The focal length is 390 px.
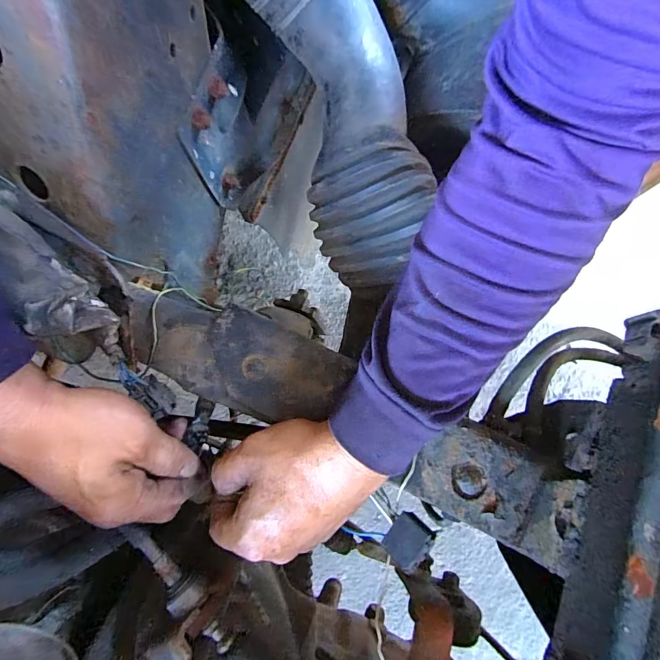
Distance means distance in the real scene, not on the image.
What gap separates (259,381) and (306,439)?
0.07 m

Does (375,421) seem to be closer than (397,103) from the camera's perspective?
Yes

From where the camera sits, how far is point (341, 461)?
242 millimetres

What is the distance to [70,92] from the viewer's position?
21.4 centimetres

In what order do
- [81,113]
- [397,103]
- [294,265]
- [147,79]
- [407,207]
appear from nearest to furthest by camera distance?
[81,113] < [147,79] < [407,207] < [397,103] < [294,265]

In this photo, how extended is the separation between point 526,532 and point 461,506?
0.05 m

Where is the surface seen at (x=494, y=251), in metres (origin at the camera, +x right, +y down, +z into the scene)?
(0.088, -0.042, 0.209)

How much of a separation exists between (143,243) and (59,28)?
149 mm

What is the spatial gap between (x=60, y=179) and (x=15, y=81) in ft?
0.18

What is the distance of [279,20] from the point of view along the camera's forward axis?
314 millimetres

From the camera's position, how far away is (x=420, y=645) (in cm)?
36.6

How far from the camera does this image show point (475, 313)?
0.22 m

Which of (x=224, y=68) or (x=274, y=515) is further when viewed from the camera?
(x=224, y=68)

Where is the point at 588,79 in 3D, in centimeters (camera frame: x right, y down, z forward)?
(11.3, -10.9, 17.0)

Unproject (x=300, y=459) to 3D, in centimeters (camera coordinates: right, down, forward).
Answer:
(-1.8, 8.2, 24.6)

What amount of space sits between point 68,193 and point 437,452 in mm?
317

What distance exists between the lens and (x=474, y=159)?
0.22 metres

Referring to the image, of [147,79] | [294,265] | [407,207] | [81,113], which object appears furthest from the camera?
[294,265]

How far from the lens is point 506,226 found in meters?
0.20

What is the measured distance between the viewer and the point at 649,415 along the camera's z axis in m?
0.22

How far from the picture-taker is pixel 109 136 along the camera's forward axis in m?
0.24

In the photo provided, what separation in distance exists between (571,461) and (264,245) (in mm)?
845

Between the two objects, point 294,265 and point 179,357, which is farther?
point 294,265
